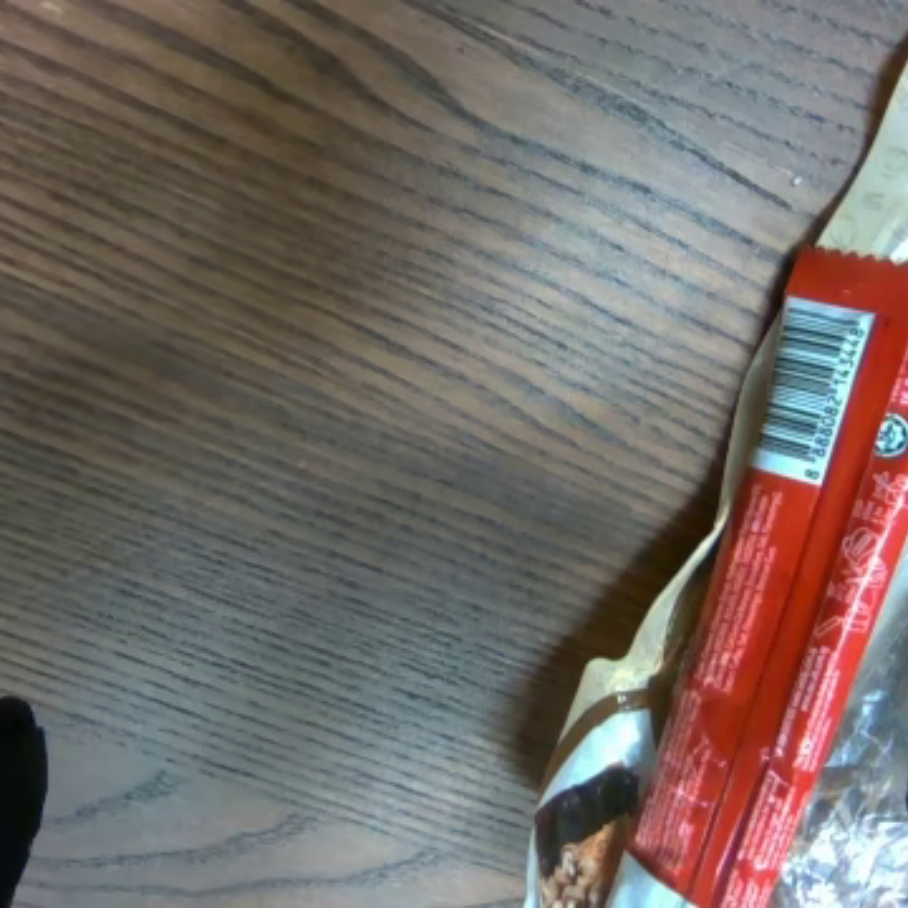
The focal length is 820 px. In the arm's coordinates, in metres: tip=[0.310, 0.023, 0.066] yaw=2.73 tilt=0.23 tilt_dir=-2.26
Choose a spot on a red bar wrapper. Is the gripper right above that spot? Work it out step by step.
Red bar wrapper: at (881, 329)
Going straight down, the gripper lands at: (439, 535)
Offset right in the image ≈ 0.078 m
Offset up in the image ≈ 0.044 m
Image right, in the arm's axes = (cos(yaw), sin(yaw)) = (cos(2.73), sin(2.73)) = (-0.916, 0.400)
Image up, in the arm's axes = (-sin(yaw), cos(yaw)) = (-0.400, -0.916)
Move = offset right × image right + offset up × image up = 0.078 × (-0.916, 0.400) + 0.044 × (-0.400, -0.916) = (-0.089, -0.009) m
Goal = tip + move = (0.310, 0.023) + (-0.089, -0.009) = (0.221, 0.014) m
Distance to move = √((-0.089)² + (-0.009)²) = 0.089 m
Lined up (within 0.02 m)? 0.089 ≥ 0.02, so no
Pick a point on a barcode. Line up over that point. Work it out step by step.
Barcode: at (826, 329)
Going straight down, the gripper lands at: (439, 535)
Offset right in the image ≈ 0.070 m
Offset up in the image ≈ 0.044 m
Image right, in the arm's axes = (cos(yaw), sin(yaw)) = (cos(2.73), sin(2.73)) = (-0.916, 0.400)
Image up, in the arm's axes = (-sin(yaw), cos(yaw)) = (-0.400, -0.916)
Move = offset right × image right + offset up × image up = 0.070 × (-0.916, 0.400) + 0.044 × (-0.400, -0.916) = (-0.082, -0.012) m
Goal = tip + move = (0.310, 0.023) + (-0.082, -0.012) = (0.228, 0.011) m
Distance to move = √((-0.082)² + (-0.012)²) = 0.083 m
Already lined up (within 0.02 m)? 0.083 ≥ 0.02, so no
